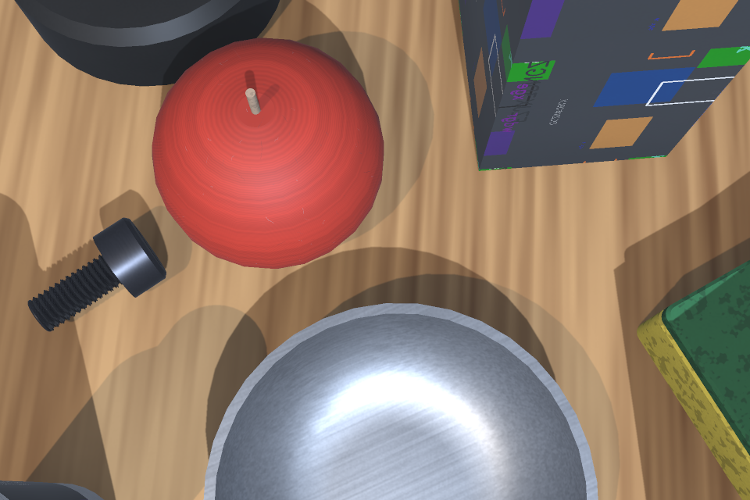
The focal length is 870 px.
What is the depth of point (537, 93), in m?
0.235
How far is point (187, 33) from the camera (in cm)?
26.9
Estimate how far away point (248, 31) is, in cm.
29.1
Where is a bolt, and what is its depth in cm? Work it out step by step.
Pixel: (101, 276)
Edges: (36, 319), (148, 244)
Apparent size = sqrt((148 - 36)**2 + (319 - 244)**2) = 135 px
Physical size ~ 4.1 cm
Distance from the camera = focal length * physical size / apparent size = 870 * 4.1 / 135 = 26.4 cm
